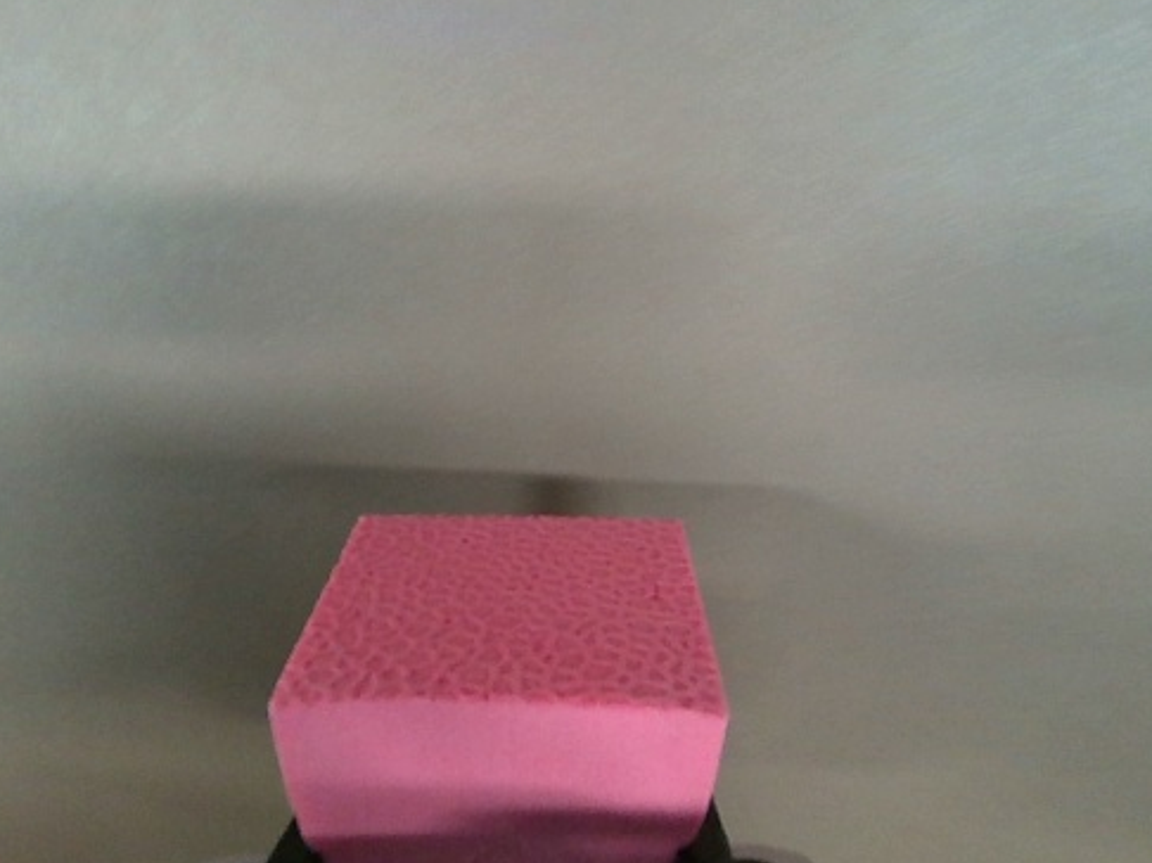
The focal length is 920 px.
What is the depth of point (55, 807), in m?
0.256
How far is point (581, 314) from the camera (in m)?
0.201
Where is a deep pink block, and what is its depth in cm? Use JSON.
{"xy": [498, 710], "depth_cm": 11.2}
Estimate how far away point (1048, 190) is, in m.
0.184
